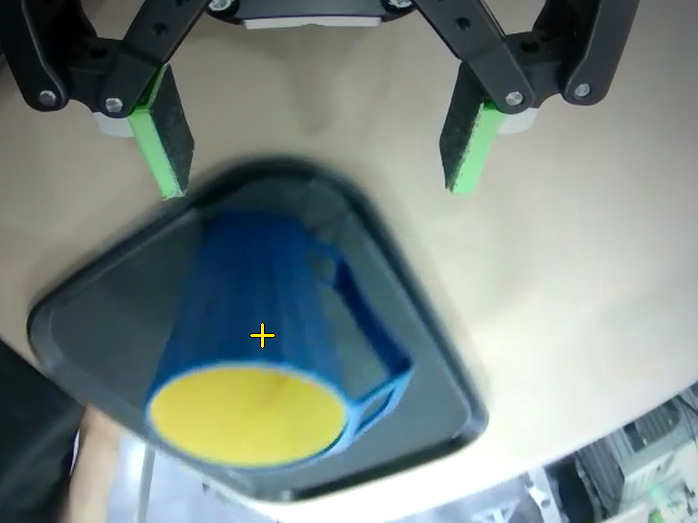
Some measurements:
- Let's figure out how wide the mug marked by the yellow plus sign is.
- 9.9 cm.
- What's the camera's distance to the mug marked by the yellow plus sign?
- 15.5 cm.
